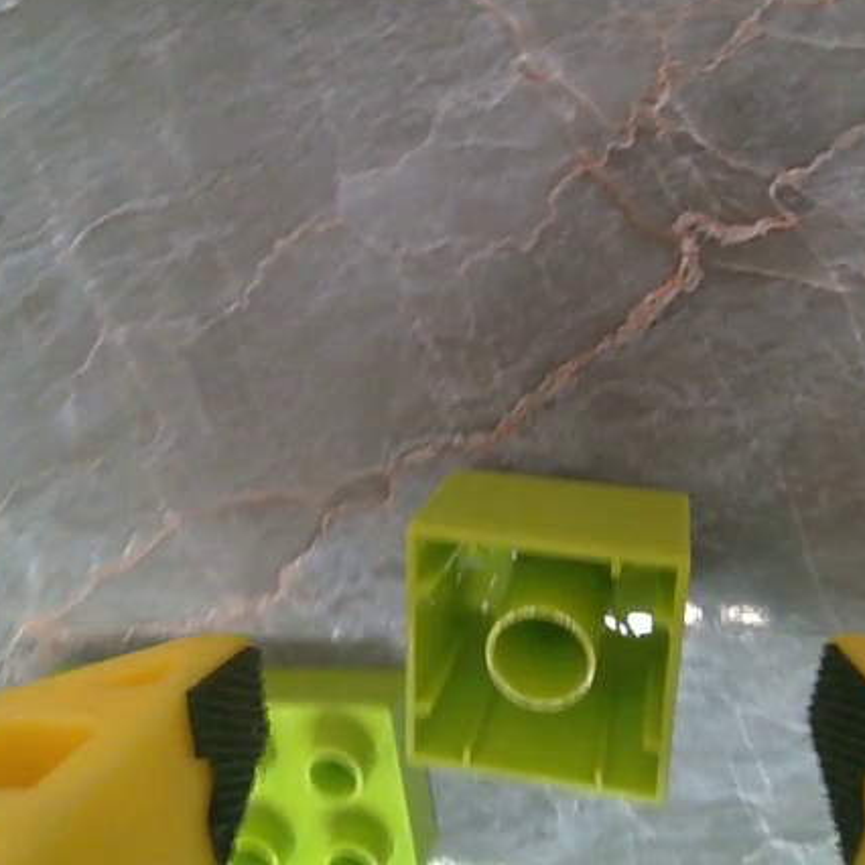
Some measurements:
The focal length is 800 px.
range to the upside-down lime square lego @ (547, 632) from gripper tips (inches) = 0.2
the studded lime brick @ (334, 784) fingertip range (inches) = 1.7
